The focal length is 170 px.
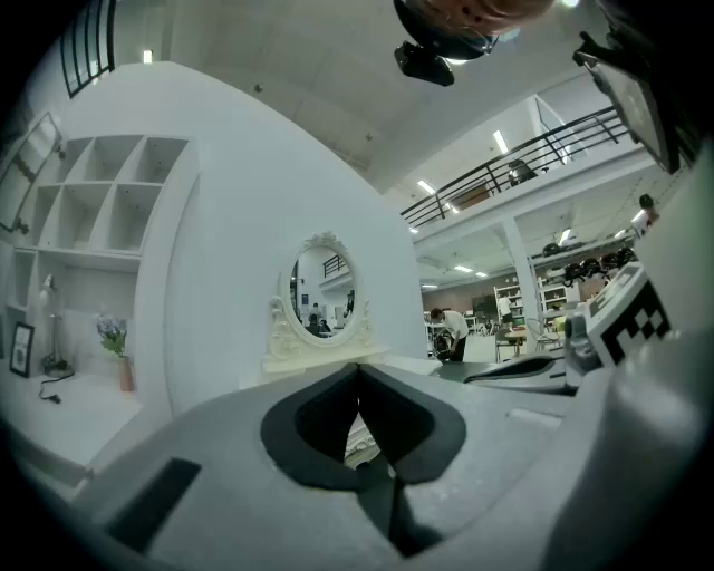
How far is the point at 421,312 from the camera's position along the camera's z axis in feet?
5.15

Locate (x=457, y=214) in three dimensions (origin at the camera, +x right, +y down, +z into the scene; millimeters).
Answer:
(2011, -1361, 2922)

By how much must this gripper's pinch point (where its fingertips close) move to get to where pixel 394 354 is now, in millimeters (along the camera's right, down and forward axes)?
(286, 509, 1134)

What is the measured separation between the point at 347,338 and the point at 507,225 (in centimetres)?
317.4

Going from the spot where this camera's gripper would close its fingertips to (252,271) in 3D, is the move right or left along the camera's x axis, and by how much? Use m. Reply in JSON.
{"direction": "left", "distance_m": 0.552}

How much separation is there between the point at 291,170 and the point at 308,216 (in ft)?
1.33

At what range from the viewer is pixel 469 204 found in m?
2.90

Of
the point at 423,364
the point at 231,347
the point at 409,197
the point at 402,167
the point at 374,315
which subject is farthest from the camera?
the point at 409,197

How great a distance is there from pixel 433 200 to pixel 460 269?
8.500 feet

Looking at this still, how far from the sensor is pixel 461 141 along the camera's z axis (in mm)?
3269

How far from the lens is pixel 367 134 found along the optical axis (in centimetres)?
376.8

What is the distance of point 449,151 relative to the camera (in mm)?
3598

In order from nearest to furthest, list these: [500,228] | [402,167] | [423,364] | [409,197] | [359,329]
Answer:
[423,364]
[359,329]
[500,228]
[402,167]
[409,197]

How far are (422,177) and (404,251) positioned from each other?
14.144 feet

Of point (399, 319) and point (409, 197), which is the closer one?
point (399, 319)

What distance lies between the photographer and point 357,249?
124.4 centimetres

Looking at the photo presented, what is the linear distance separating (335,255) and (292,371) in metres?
0.76

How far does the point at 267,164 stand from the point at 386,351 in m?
1.48

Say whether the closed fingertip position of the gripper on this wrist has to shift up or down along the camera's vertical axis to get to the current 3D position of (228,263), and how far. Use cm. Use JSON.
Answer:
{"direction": "up", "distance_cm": 15.0}

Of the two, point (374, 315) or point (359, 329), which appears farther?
point (374, 315)

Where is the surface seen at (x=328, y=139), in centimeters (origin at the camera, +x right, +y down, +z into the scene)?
(-80.6, -406.3, 388.8)

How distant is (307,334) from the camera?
2.844 ft

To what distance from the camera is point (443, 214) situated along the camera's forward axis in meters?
3.45

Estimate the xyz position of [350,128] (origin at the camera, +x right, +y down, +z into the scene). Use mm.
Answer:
(-166, -4190, 3612)

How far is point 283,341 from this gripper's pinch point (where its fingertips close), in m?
0.81

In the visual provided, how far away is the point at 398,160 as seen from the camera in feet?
13.86

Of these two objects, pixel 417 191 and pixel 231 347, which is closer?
pixel 231 347
